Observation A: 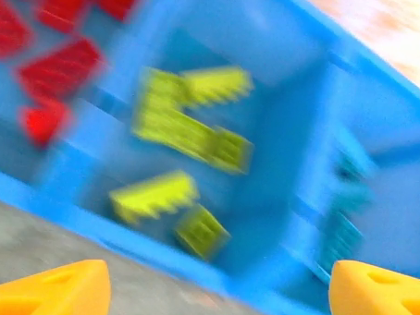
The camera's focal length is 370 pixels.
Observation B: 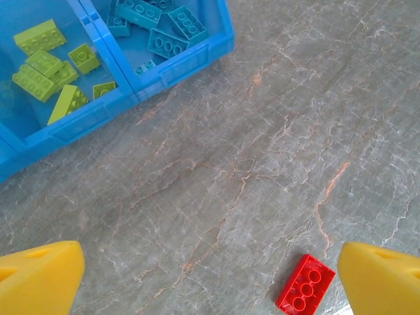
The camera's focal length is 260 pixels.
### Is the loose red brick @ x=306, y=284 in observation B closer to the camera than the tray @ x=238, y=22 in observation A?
Yes

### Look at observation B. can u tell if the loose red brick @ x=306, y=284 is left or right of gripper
right

